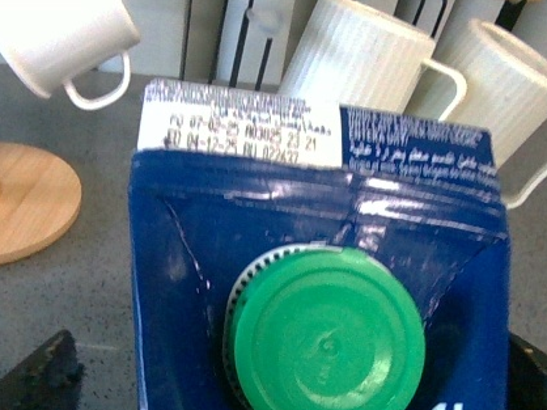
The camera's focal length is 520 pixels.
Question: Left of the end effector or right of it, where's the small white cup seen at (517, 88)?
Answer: I'm going with right.

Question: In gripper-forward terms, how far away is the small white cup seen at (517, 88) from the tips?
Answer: 0.224 m forward.

